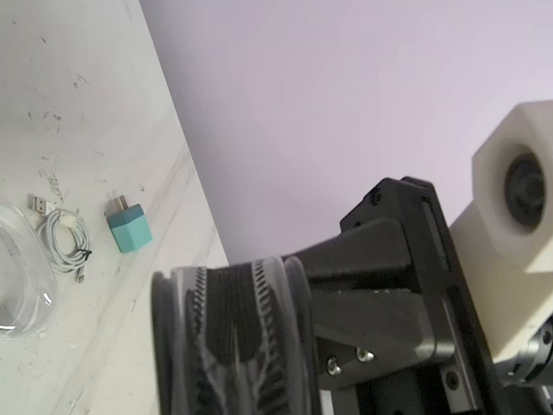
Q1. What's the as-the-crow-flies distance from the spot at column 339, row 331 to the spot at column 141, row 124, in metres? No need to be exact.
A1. Approximately 0.54 metres

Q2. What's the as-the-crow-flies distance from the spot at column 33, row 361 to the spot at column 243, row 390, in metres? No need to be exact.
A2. Approximately 0.33 metres

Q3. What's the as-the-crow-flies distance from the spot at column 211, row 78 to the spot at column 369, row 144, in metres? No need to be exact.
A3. Approximately 0.32 metres

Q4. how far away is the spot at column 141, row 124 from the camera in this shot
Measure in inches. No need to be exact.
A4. Approximately 24 inches

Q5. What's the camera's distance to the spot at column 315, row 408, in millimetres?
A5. Approximately 75 millimetres

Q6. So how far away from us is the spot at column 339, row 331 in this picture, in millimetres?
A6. Approximately 139 millimetres

